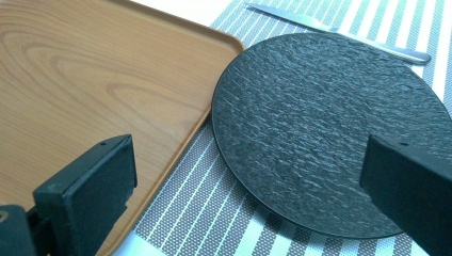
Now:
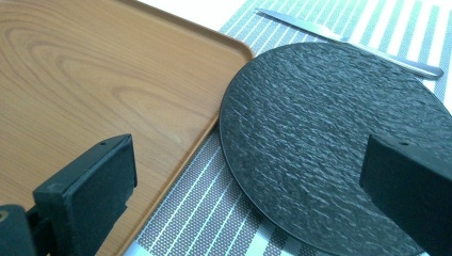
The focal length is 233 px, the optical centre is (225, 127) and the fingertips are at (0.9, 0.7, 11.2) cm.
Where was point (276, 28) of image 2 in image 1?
[267, 21]
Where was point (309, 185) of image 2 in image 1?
[302, 170]
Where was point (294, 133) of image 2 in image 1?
[286, 122]
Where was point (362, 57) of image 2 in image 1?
[351, 45]
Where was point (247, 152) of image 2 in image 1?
[240, 140]
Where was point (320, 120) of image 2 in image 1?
[311, 107]
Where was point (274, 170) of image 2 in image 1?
[267, 157]
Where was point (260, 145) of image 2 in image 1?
[253, 134]
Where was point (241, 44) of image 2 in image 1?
[232, 38]
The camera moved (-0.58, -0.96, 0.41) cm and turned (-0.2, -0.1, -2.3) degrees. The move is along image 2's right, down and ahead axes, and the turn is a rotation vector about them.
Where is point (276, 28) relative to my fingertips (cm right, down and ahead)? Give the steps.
Same point in image 1: (267, 21)
Lens distortion: small
Corrected for the turn = (267, 21) rotated by (0.2, 0.1, 2.3) degrees = (272, 22)
Parallax in y = 22 − 28 = -6 px, too small to triangulate
Estimated depth ≈ 30.3 cm
Right of the camera ≈ 6.7 cm
Down from the camera ≈ -13.1 cm
Offset = (right, down, depth) − fingertips = (6.7, -13.1, 30.3) − (0.9, 0.7, 11.2) = (5.8, -13.8, 19.1) cm
Between the fingers? no
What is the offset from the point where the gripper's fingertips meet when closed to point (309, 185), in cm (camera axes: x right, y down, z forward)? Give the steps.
Same point in image 1: (302, 170)
Lens distortion: small
Corrected for the turn = (302, 170) rotated by (0.2, 0.1, 2.3) degrees = (301, 172)
Parallax in y = 172 − 185 = -13 px
Pixels from centre = 172 − 127 = 45 px
Depth = (focal length × move down − pixels from centre × move ahead) / parallax = (233 × (-0.96) − 45 × 0.41) / (-13) = (-223.68 − 18.45) / (-13) = -242.13 / (-13) = 18.6 cm
Right of the camera = (x − centre x) × depth / focal length = (309 − 225) × 18.6 / 233 = 6.7 cm
Down from the camera = (y − centre y) × depth / focal length = (185 − 127) × 18.6 / 233 = 4.6 cm
Offset = (right, down, depth) − fingertips = (6.7, 4.6, 18.6) − (0.9, 0.7, 11.2) = (5.8, 3.9, 7.4) cm
Between the fingers? no
